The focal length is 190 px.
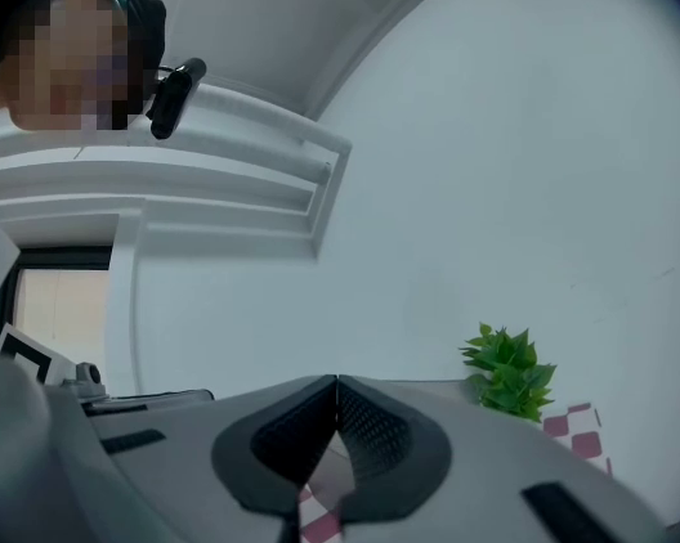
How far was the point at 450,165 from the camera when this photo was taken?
0.56 meters

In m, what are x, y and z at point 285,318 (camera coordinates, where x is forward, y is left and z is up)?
(0.886, 0.260, -0.223)

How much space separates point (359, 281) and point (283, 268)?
40.7 cm

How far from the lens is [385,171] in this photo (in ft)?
2.48

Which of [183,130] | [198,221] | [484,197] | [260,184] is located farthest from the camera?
[260,184]

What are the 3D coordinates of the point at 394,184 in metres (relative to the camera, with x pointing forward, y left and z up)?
(0.725, -0.218, 0.346)

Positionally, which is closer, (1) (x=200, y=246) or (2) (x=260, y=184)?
(1) (x=200, y=246)

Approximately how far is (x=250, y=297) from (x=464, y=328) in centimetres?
84.2

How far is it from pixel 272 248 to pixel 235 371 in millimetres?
617

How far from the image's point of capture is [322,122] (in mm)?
1124

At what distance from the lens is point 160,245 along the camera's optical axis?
25.40 inches

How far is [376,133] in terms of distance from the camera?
2.584 ft

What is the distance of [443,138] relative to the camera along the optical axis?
0.56 meters

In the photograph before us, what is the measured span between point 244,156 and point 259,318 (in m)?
0.75

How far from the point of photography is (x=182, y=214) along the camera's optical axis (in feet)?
2.46

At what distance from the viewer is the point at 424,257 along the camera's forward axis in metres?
0.64

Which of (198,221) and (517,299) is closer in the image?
(517,299)

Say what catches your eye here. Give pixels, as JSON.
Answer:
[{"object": "green plant", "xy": [510, 371]}]
